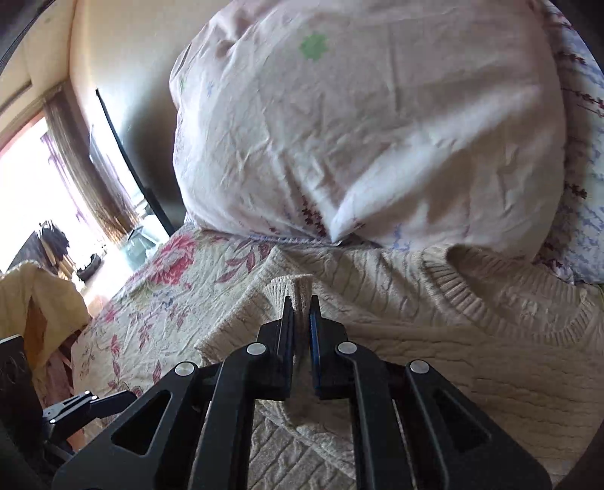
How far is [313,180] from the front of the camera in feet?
0.636

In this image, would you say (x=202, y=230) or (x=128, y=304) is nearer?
(x=128, y=304)

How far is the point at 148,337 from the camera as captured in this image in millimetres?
230

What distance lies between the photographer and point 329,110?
150 millimetres

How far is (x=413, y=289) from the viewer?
0.178 m

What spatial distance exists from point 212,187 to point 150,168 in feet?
1.841

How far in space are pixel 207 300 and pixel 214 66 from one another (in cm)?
28.2

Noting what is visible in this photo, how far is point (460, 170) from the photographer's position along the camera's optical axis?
0.399ft

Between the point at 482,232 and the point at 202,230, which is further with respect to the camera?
the point at 202,230

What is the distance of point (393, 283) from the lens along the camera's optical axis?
189mm

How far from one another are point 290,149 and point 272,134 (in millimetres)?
21

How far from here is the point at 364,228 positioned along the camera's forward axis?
0.205 metres

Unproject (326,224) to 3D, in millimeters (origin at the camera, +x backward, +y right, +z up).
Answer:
(-228, 24, 19)

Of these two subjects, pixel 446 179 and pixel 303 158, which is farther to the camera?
pixel 303 158

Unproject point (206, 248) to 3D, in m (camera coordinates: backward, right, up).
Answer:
(-0.346, -0.150, -0.007)

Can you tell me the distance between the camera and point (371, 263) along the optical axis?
207 mm

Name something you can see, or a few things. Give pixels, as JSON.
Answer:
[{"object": "yellow cloth", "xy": [42, 298]}]

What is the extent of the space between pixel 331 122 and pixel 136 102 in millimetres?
700
